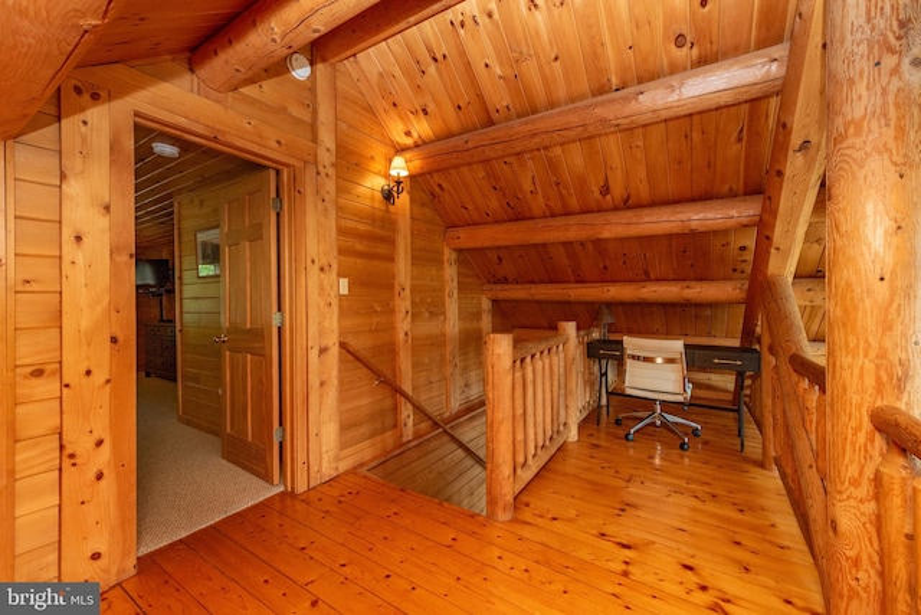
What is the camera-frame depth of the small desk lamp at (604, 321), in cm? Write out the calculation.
Opposite edges: (606, 305), (603, 338)
True size across the view: about 36.8 cm
Apparent size = sqrt((606 - 603)^2 + (338 - 305)^2) = 33 px
Focal length: about 380 px
Depth = focal length * true size / apparent size = 380 * 36.8 / 33 = 423.8 cm
